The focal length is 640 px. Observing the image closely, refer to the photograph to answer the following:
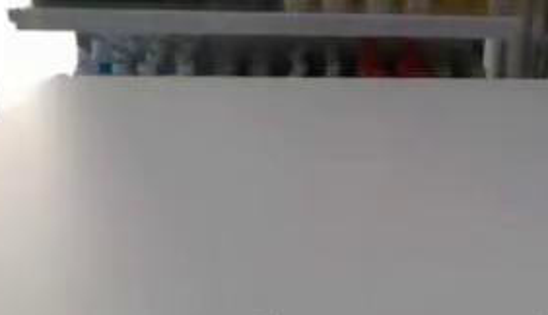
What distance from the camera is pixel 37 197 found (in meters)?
0.47

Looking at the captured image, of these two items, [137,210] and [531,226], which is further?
[137,210]

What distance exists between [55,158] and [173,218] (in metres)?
0.14

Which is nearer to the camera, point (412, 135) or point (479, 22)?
point (412, 135)

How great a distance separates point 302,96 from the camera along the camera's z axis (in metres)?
0.62

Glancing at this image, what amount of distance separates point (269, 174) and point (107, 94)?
0.725 feet

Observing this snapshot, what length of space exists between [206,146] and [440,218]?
20.2 centimetres

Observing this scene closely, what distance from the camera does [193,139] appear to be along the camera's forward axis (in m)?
0.55

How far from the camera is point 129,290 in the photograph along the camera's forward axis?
376mm

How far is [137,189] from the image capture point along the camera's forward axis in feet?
1.56

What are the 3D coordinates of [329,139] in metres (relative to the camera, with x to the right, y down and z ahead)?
(0.047, -0.015, 0.536)

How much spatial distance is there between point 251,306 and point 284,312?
19 millimetres

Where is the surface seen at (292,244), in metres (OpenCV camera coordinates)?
(0.013, 0.055, 0.407)

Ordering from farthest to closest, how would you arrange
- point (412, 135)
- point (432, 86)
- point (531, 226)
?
1. point (432, 86)
2. point (412, 135)
3. point (531, 226)

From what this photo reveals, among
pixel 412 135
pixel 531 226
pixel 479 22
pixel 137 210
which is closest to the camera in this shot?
pixel 531 226

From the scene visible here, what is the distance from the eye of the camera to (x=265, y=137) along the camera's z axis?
0.54 meters

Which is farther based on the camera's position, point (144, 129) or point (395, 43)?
point (395, 43)

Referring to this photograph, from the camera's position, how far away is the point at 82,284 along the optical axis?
1.255 feet

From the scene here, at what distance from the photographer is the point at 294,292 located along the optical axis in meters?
0.36

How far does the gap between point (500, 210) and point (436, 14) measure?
2.524ft

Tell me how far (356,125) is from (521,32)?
694mm

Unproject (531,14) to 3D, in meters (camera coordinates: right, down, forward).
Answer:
(0.451, -0.252, 1.079)

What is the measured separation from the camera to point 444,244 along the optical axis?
398 millimetres
